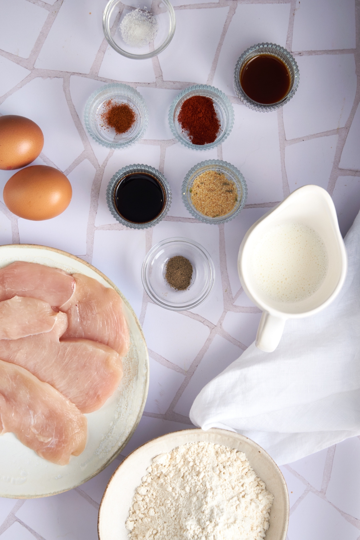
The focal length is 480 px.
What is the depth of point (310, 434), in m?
0.421
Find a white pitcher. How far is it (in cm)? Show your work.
Position in the image: (328, 230)
Edges: (265, 350), (318, 187)
Size in pixels = sqrt((318 - 265)^2 + (350 - 187)^2) = 171 px
Real size ≈ 12.7 cm
Distance from the camera = focal length * real size / size in pixels = 480 * 12.7 / 171 = 35.6 cm
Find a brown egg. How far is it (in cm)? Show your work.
Position in the image: (37, 193)
Edges: (4, 195), (72, 190)
Size in pixels = sqrt((72 - 4)^2 + (195 - 190)^2) = 68 px
Real size ≈ 5.4 cm
Distance from the camera = focal length * real size / size in pixels = 480 * 5.4 / 68 = 38.1 cm
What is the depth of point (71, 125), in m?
0.421
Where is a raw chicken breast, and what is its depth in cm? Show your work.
Position in the image: (97, 315)
Edges: (74, 274), (126, 352)
Size in pixels = sqrt((126 - 74)^2 + (352 - 274)^2) = 94 px
Real size ≈ 8.1 cm
Distance from the camera = focal length * real size / size in pixels = 480 * 8.1 / 94 = 41.4 cm
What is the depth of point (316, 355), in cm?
41.4
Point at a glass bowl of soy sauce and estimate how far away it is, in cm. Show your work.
Position in the image: (266, 76)
Edges: (255, 110), (276, 45)
Size in pixels = sqrt((276 - 255)^2 + (110 - 45)^2) = 68 px
Real size ≈ 5.8 cm
Distance from the camera = focal length * real size / size in pixels = 480 * 5.8 / 68 = 40.9 cm
